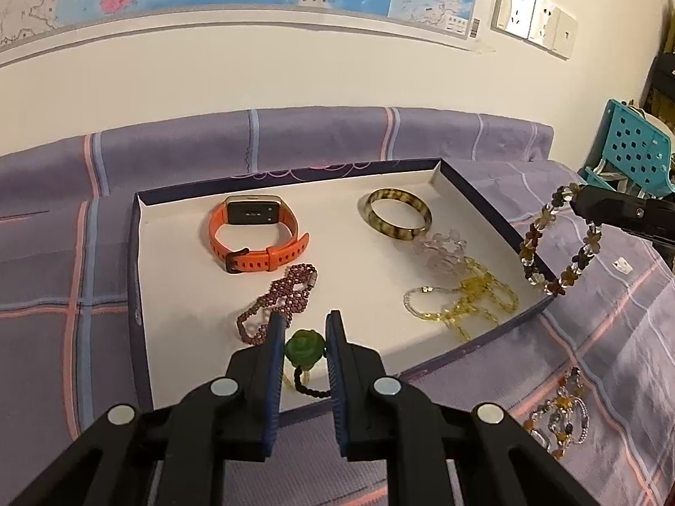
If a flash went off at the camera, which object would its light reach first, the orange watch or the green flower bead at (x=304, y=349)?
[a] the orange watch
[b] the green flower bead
b
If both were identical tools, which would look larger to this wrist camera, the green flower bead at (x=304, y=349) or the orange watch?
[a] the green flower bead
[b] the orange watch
a
